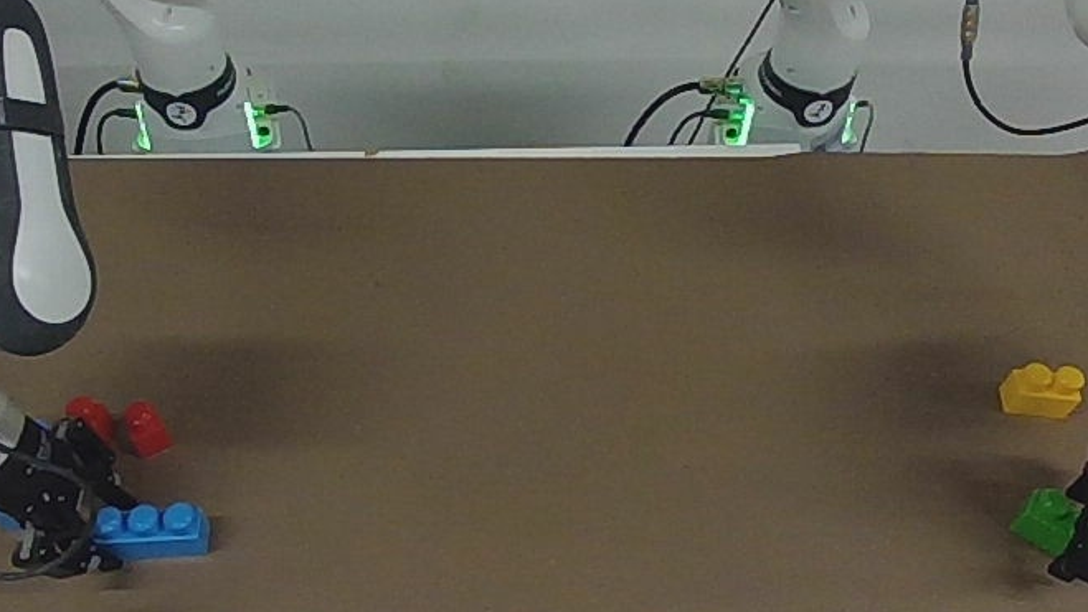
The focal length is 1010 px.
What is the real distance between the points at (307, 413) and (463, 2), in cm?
103.1
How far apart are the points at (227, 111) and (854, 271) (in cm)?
80.4
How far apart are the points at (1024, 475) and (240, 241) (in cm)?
86.9
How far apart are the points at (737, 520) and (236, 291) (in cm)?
58.6
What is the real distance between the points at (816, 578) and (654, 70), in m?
1.25
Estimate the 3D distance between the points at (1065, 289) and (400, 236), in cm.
75.1
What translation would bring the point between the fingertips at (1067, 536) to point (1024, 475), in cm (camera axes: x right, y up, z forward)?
-1.6, 5.2, 4.7
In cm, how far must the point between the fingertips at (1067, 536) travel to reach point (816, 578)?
24.2
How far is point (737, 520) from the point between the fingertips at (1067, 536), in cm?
30.7
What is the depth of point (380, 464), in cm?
99.3
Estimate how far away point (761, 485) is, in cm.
99.1
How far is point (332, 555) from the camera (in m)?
0.94
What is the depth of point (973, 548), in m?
0.95
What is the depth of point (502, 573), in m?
0.93
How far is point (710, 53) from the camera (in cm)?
189.8
